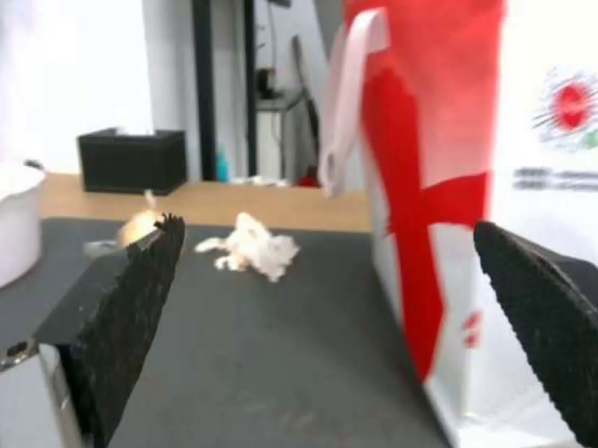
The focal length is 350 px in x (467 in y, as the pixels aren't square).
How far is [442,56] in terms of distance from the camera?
24.6 cm

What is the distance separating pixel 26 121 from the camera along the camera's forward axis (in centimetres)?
90.7

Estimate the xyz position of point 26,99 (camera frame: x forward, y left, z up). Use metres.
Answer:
(0.891, 0.697, 0.240)

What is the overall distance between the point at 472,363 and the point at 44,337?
274mm

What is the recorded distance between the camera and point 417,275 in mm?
292

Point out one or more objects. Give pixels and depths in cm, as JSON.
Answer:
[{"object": "black box", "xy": [133, 160], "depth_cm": 76.6}]

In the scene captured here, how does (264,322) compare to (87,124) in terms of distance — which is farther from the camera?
(87,124)

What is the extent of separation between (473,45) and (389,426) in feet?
0.758

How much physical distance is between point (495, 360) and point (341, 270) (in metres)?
0.257

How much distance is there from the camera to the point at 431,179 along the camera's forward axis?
264 mm

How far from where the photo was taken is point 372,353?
0.364 metres

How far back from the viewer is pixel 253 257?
49.7 centimetres

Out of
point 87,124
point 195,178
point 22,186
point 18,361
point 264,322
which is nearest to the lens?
point 18,361

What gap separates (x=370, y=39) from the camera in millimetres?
286

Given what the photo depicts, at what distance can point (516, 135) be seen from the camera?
23.2 cm

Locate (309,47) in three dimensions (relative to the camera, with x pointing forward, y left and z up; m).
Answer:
(2.811, -0.083, 1.069)

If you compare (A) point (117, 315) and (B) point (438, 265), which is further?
(B) point (438, 265)

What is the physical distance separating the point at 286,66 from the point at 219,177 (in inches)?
76.34
